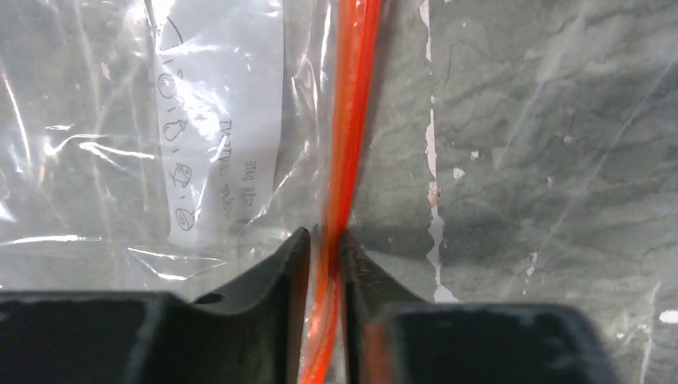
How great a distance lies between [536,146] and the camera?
115 mm

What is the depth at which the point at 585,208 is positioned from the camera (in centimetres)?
11.9

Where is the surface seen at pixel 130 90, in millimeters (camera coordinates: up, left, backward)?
(45, 91, -150)

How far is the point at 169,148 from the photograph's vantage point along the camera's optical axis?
0.157 metres

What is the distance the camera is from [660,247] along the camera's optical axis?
0.387 ft

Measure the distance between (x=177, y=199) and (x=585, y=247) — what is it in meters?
0.176

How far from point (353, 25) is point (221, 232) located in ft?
0.372

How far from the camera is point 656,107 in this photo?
0.334ft

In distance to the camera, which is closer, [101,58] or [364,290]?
[364,290]

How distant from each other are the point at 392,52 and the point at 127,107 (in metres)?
0.120

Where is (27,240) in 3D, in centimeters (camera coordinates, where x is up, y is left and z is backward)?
(-3.0, 20.0, -22.0)

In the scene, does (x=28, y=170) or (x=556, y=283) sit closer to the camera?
(x=556, y=283)

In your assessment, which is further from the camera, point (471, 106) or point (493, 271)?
point (493, 271)

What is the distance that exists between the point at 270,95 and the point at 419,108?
5.6 cm

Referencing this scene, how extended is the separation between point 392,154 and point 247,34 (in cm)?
6.9

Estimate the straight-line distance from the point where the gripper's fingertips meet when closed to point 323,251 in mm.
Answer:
11

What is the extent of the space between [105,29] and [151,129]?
0.140 ft

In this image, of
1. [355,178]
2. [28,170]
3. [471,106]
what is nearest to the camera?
[471,106]

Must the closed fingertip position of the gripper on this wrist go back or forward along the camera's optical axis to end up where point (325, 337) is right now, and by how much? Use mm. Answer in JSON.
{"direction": "forward", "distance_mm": 27}

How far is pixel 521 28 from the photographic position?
4.04 inches

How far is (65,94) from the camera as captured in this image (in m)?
0.160

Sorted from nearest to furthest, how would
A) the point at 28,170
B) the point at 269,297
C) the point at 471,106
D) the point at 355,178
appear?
1. the point at 269,297
2. the point at 471,106
3. the point at 355,178
4. the point at 28,170

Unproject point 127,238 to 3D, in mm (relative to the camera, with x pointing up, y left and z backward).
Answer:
(-25, 118, -192)

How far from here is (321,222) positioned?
0.152 meters

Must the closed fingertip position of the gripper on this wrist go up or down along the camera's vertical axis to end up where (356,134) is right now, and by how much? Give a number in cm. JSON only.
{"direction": "up", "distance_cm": 3.9}

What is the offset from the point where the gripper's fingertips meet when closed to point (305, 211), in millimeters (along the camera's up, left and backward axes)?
(10, 8, -3)

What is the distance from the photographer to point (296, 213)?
15.4 cm
